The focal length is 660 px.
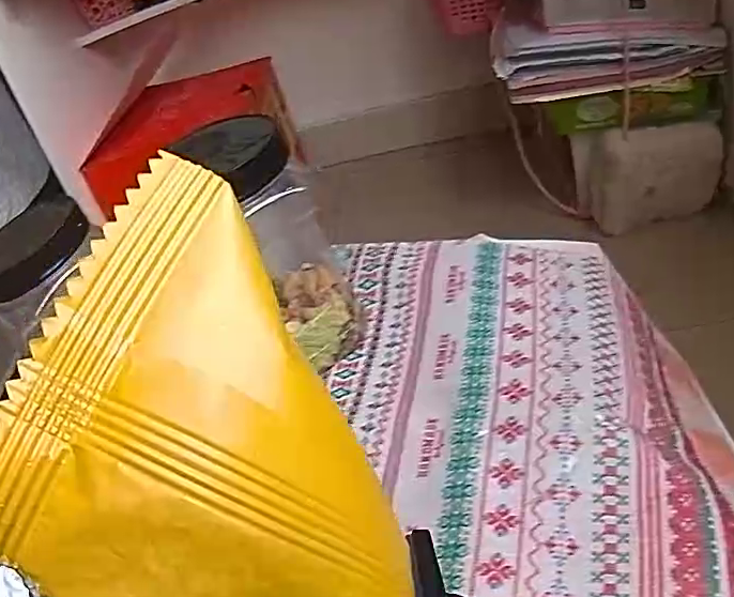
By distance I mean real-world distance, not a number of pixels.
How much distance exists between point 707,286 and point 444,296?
1.658 feet

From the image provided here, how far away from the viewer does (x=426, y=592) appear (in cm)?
9.0

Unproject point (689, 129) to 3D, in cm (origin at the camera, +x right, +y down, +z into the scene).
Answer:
(44.7, -24.7, 82.5)

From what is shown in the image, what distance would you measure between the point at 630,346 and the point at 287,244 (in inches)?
9.16

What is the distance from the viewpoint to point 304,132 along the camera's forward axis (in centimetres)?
129.6

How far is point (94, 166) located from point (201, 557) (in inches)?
38.79

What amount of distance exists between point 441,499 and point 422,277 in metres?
0.197

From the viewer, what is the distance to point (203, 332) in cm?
7.4

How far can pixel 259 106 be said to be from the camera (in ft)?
3.319

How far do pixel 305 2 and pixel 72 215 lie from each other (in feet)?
2.914

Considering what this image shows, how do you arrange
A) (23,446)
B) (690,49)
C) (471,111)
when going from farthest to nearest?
(471,111), (690,49), (23,446)

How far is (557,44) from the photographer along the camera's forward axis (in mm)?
799

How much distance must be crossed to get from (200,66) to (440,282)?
0.916 meters

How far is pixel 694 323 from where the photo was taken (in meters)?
0.746

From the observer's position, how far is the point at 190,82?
114.1 centimetres

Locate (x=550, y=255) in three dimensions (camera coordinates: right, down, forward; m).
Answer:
(0.142, -0.036, 0.498)

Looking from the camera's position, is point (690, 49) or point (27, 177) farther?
point (27, 177)

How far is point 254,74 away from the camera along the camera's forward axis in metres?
1.064

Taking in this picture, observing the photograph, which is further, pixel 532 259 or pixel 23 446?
pixel 532 259

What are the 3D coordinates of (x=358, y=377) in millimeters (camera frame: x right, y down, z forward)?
(-5, 52, 439)

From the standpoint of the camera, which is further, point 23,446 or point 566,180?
point 566,180

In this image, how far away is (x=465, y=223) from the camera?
1.045 meters

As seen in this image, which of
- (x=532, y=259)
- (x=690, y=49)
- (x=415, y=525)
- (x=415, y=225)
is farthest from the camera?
(x=415, y=225)
